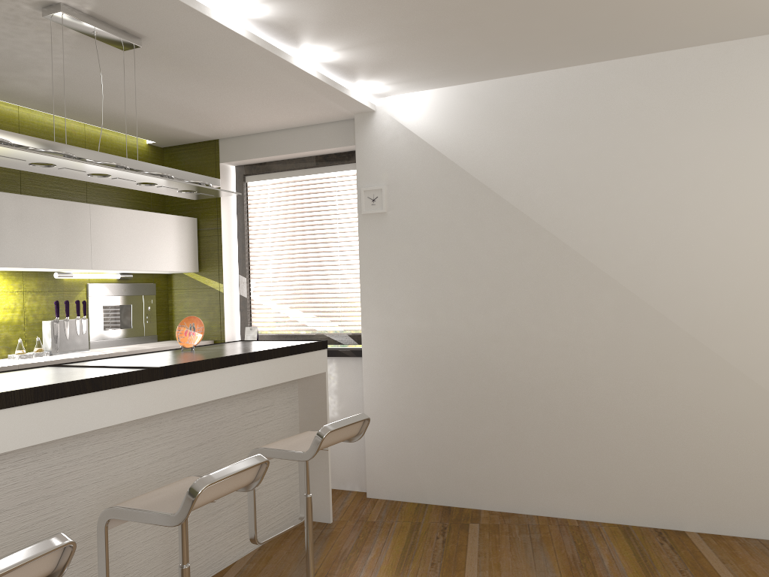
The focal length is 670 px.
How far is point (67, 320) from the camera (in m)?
4.370
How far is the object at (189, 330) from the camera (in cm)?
374.4
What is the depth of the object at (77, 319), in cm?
445.8
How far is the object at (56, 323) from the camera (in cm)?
430.4
